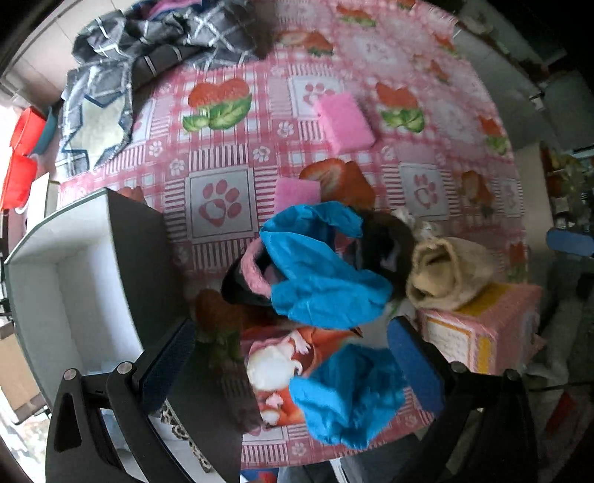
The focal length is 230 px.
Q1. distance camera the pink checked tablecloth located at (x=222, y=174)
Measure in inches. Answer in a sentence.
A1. Along the camera's viewing axis, the pink checked tablecloth located at (x=222, y=174) is 9 inches out.

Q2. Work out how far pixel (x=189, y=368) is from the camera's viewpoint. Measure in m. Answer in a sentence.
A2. In this image, the depth of pixel (x=189, y=368) is roughly 0.17 meters.

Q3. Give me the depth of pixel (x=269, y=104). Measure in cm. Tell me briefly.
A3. The distance from the camera to pixel (x=269, y=104) is 22 centimeters.

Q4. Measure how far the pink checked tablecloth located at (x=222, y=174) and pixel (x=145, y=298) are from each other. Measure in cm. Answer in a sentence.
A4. The direct distance between the pink checked tablecloth located at (x=222, y=174) and pixel (x=145, y=298) works out to 14 centimeters.

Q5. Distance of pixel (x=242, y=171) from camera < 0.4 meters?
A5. yes

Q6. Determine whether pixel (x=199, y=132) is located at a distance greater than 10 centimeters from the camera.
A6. yes

